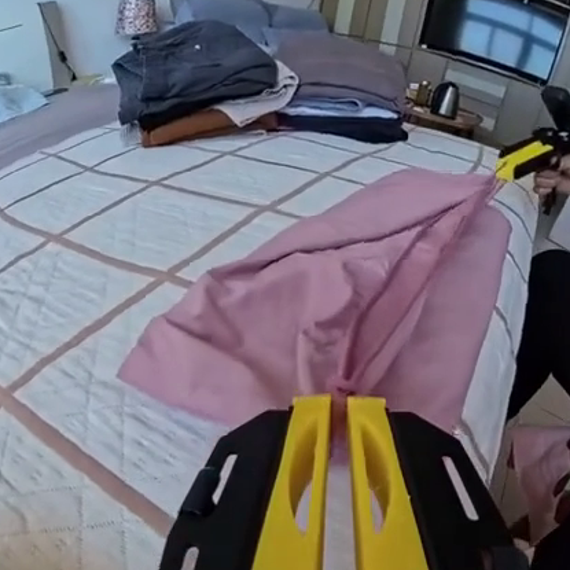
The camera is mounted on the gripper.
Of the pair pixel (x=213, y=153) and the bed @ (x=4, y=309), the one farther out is pixel (x=213, y=153).
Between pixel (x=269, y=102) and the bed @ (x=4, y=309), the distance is 28in.
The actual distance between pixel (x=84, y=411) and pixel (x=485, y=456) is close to 14in.
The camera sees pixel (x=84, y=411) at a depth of 10in.
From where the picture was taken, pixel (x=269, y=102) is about 34in away.
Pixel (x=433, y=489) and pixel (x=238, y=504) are 2in apart.
